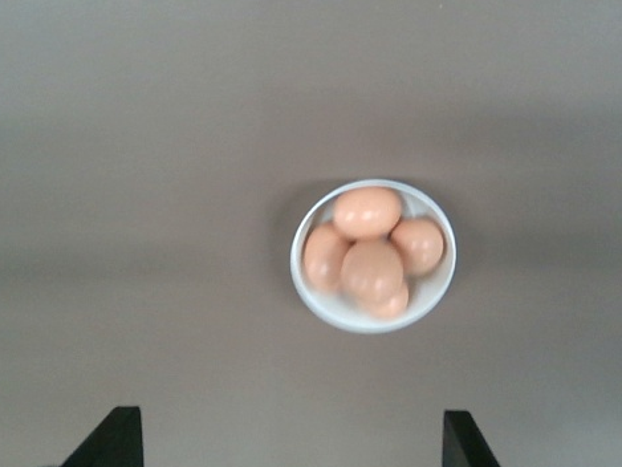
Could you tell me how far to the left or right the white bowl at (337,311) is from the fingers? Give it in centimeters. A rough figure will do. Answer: 2 cm right, more or less.
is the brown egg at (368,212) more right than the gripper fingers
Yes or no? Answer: Yes.
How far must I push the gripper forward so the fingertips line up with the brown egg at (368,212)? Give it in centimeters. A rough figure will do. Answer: Roughly 20 cm ahead of the tips.
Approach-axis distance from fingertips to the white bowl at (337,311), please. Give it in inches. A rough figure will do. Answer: Around 9 in to go.
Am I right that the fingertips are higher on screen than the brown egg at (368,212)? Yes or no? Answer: No.
